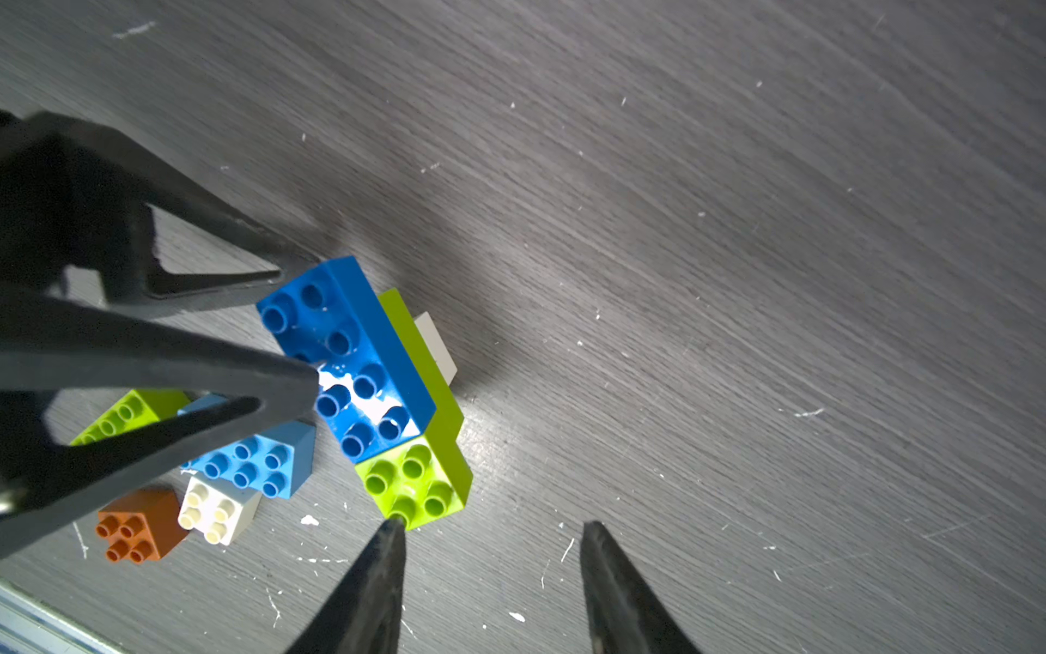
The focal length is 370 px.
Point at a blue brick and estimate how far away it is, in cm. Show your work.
Pixel: (324, 319)
Endpoints: (300, 276), (397, 444)
Apparent size = sqrt((397 - 300)**2 + (444 - 276)**2) = 194 px
Actual size ~ 6.0 cm
Distance from the camera = focal length * actual size / apparent size = 370 * 6.0 / 194 = 11.4 cm
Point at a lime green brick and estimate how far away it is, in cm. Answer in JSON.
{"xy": [143, 407], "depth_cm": 18.9}
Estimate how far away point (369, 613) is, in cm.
6.7
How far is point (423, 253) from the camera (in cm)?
17.0
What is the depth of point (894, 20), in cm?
13.0
